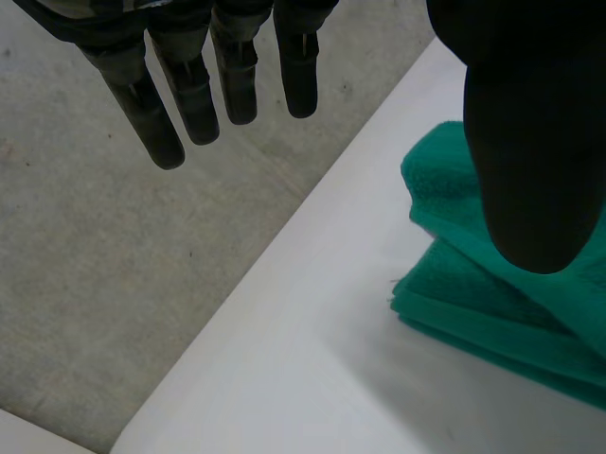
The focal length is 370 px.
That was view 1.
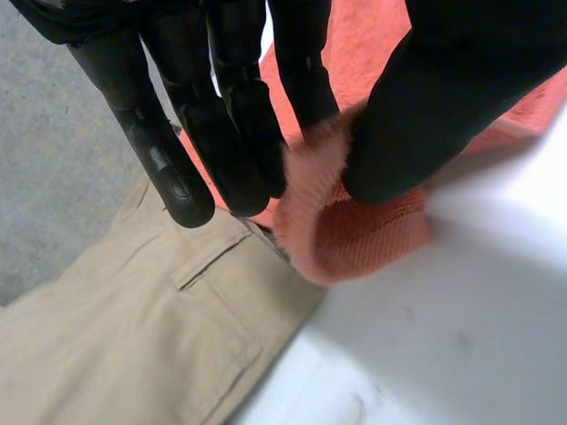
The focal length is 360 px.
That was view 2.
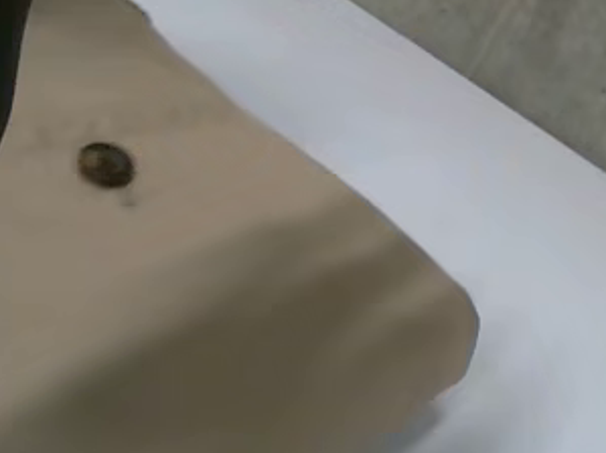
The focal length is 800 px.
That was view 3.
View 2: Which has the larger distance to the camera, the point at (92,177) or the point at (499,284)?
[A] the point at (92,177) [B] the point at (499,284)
[A]
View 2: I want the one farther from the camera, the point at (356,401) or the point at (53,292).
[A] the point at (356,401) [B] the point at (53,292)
[B]
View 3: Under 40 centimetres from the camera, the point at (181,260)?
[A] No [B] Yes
[B]
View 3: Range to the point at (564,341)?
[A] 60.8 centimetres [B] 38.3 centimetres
[B]
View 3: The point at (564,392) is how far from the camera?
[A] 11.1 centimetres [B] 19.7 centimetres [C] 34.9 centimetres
[C]
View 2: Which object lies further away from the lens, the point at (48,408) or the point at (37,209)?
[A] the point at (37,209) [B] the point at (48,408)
[A]
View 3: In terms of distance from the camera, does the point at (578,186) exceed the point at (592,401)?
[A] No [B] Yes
[B]
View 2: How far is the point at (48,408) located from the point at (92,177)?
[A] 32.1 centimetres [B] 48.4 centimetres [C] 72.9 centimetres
[B]
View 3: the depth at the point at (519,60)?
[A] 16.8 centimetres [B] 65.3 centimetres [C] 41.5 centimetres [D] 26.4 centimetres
[B]
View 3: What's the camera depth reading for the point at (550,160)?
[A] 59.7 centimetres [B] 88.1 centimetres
[A]
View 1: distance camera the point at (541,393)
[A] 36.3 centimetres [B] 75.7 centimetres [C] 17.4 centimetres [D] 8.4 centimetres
[C]
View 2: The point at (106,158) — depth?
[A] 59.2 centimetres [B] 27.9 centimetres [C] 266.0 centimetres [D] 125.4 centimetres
[A]
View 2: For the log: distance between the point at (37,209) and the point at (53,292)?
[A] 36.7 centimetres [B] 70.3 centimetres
[A]
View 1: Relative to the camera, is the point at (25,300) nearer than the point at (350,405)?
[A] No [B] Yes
[A]
